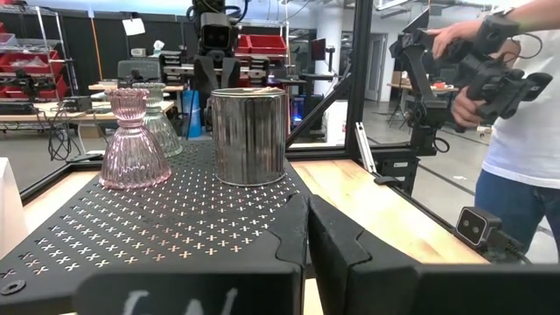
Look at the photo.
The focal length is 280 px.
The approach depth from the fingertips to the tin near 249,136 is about 16 cm.
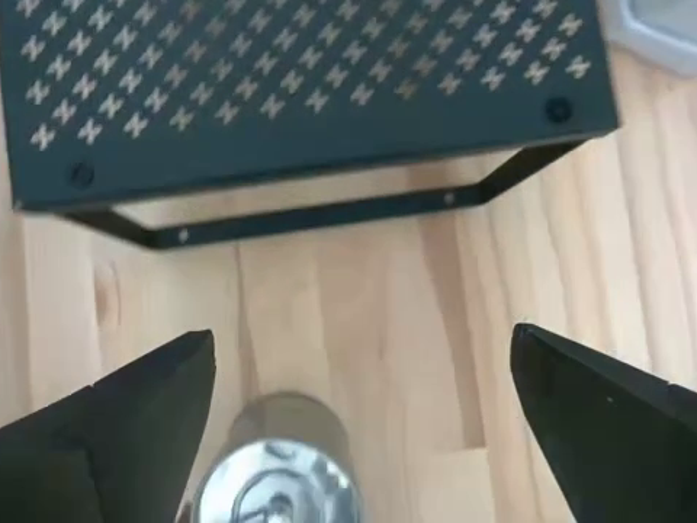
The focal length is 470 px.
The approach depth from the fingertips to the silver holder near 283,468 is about 6 cm.
